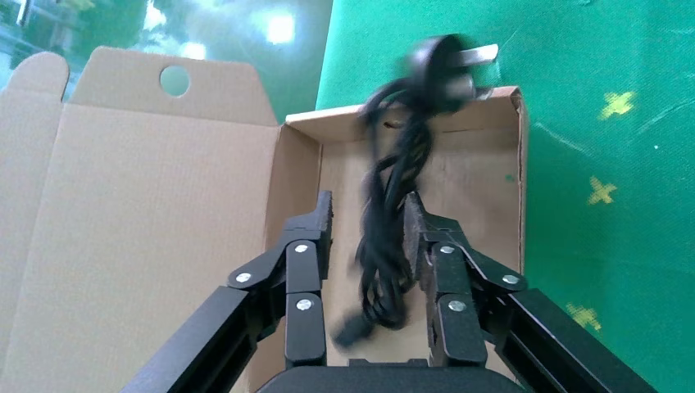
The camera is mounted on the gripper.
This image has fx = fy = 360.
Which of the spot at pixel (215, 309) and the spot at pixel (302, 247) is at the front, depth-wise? spot at pixel (215, 309)
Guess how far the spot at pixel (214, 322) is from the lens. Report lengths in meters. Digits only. 0.088
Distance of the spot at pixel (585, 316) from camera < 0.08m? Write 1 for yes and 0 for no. 0
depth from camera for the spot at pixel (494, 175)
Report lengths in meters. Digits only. 0.203
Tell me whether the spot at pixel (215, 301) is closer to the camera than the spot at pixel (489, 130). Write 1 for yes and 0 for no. 1
